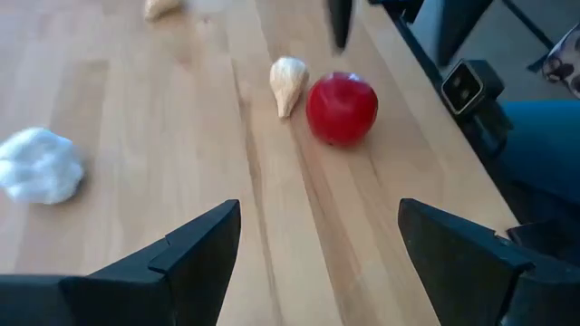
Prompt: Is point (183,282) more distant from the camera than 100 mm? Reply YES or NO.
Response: NO.

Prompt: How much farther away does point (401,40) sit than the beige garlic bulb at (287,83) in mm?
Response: 92 mm, approximately.

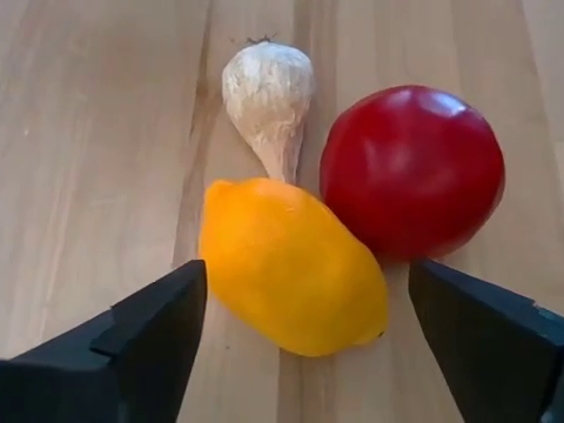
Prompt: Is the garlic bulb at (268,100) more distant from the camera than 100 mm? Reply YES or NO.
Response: YES.

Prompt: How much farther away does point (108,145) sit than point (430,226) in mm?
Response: 42 mm, approximately.

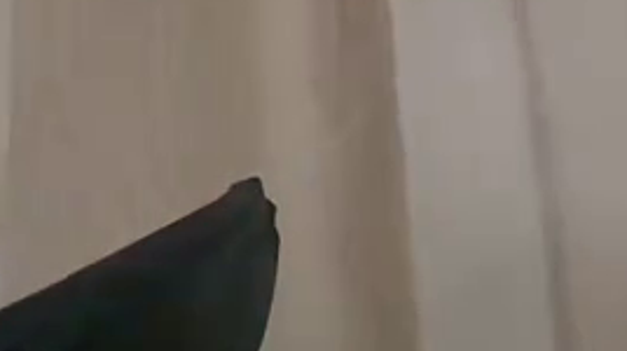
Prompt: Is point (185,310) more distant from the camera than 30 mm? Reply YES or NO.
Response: YES.

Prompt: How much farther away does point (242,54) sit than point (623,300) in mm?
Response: 51 mm, approximately.

